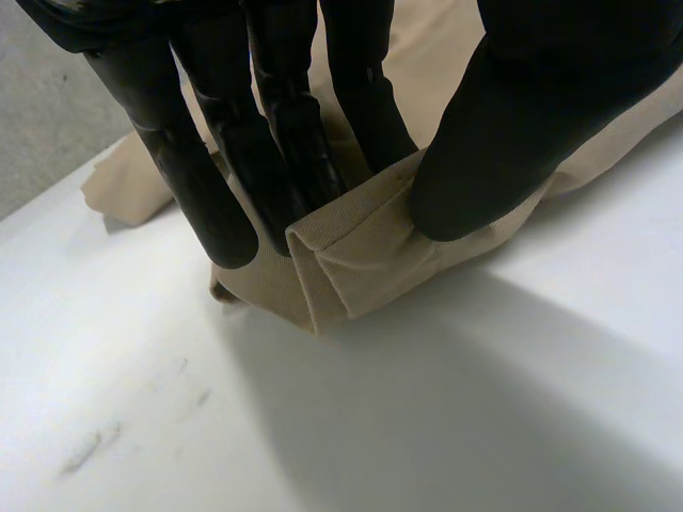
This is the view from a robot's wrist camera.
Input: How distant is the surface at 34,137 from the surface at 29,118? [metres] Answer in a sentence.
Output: I'd say 0.024 m.
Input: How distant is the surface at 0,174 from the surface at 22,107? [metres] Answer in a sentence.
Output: I'd say 0.097 m.
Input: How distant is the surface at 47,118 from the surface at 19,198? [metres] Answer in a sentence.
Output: I'd say 0.119 m.
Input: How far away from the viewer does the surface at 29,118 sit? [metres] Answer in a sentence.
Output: Its depth is about 0.560 m.
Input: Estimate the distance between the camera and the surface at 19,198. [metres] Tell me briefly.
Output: About 0.584 m.
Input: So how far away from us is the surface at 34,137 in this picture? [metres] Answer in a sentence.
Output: The surface at 34,137 sits about 0.569 m away.
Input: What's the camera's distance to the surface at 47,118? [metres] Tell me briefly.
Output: Estimated at 0.570 m.
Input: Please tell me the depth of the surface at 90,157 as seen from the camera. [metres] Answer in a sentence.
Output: Its depth is about 0.611 m.
